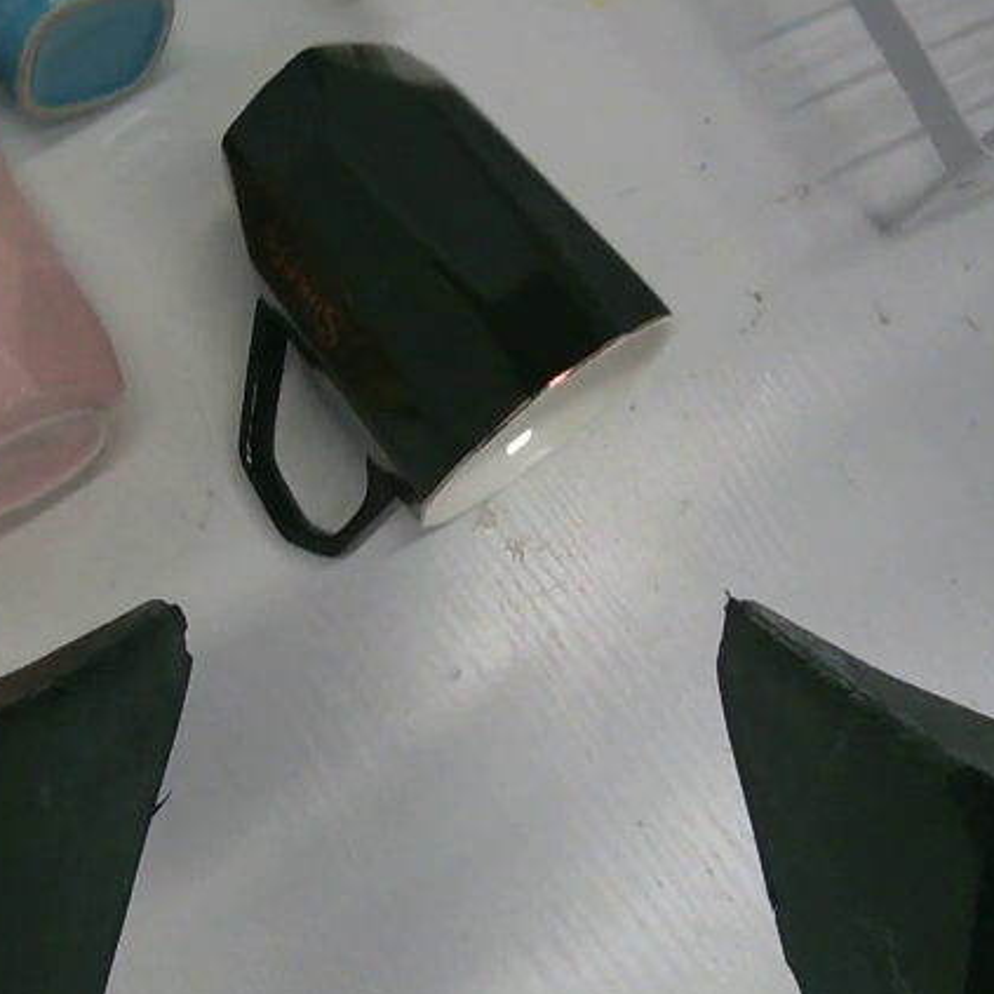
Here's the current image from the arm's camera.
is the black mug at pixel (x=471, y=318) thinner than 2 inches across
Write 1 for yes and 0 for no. 0
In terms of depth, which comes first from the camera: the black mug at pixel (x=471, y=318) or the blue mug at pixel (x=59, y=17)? The black mug.
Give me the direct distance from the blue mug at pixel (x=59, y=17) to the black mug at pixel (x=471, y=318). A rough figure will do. 0.14 metres.
